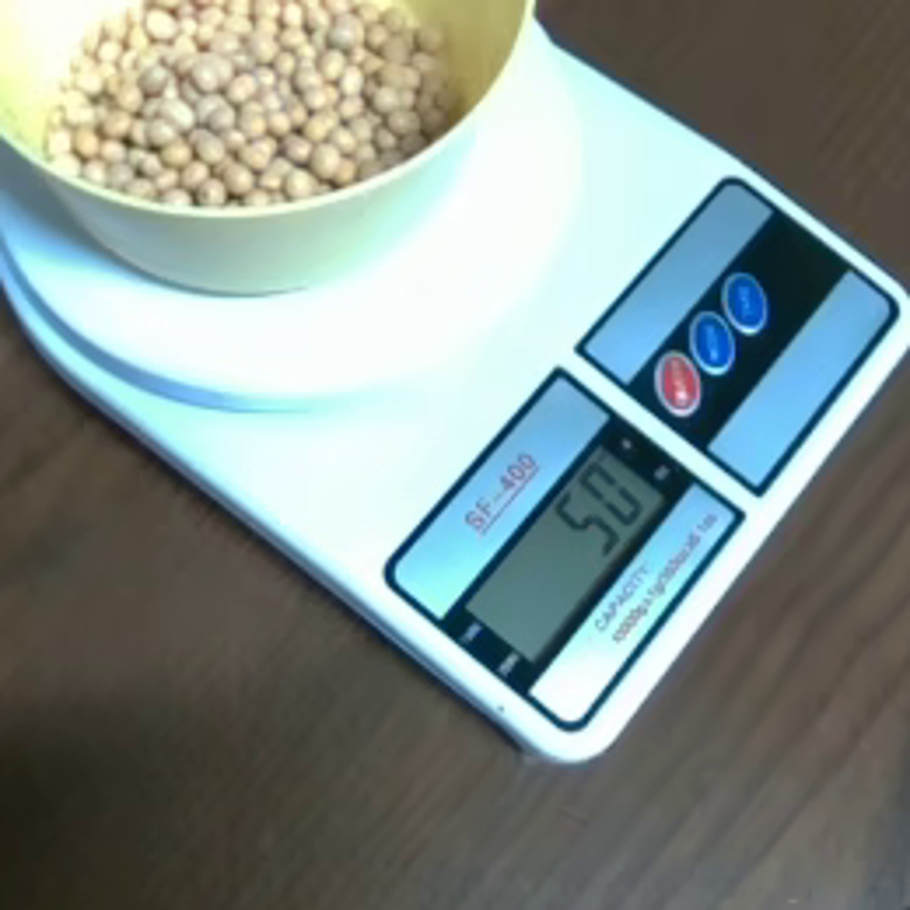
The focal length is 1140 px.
Query: Planning a pinch grasp: is the display seen at (610,505) narrower than the 0.03m finger gap?
Result: Yes
